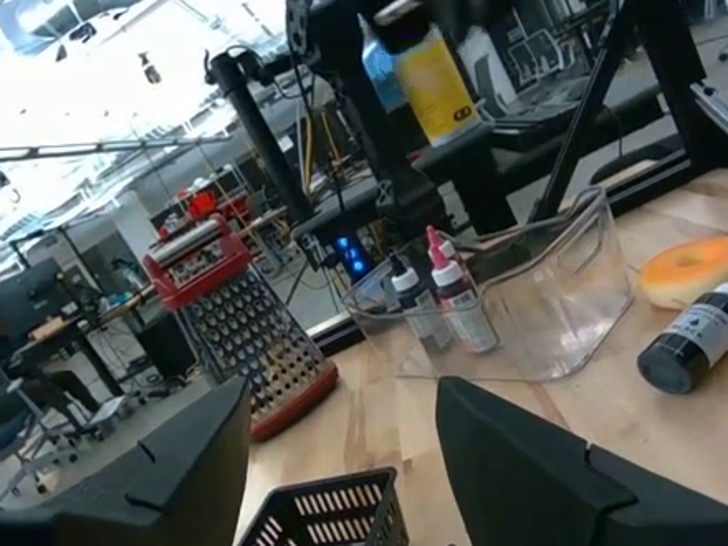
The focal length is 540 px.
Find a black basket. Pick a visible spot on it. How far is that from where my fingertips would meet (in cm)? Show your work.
Where the fingertips would meet: pixel (347, 396), depth ≈ 11.0 cm
Black basket: pixel (323, 540), depth ≈ 39.8 cm
Forward = object depth - fingertip depth = 39.8 - 11.0 = 28.8 cm
Right of the fingertips ≈ 0.9 cm
Down from the fingertips ≈ 15.8 cm
Straight-line distance = √(forward² + right² + down²) = √(28.8² + 0.9² + 15.8²) = 32.9 cm
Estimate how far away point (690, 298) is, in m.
0.423
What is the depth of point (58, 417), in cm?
392.9
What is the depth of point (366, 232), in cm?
121.3
